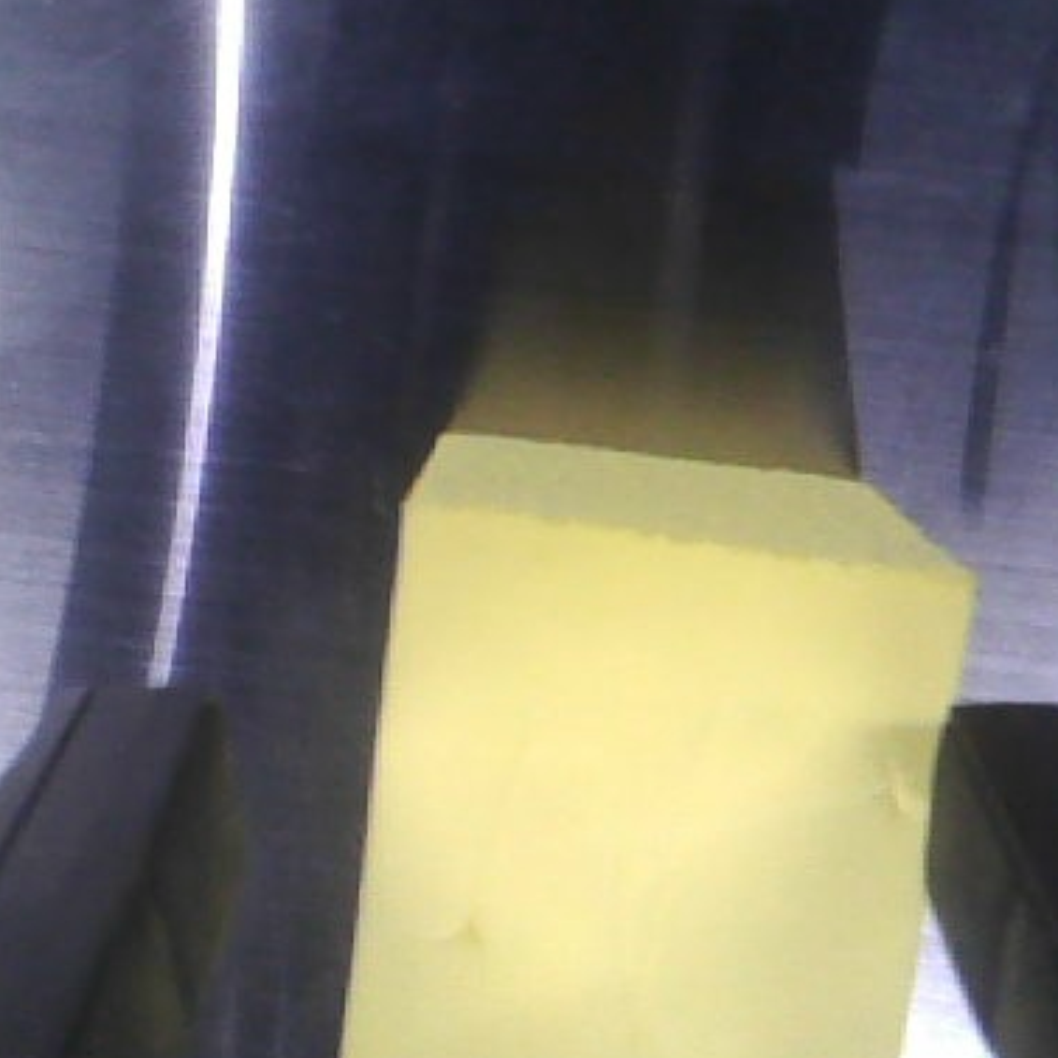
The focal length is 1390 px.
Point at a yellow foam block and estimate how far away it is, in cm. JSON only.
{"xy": [674, 674], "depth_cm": 12.0}
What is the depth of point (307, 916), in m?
0.182
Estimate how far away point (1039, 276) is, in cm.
16.5
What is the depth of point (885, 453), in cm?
16.9
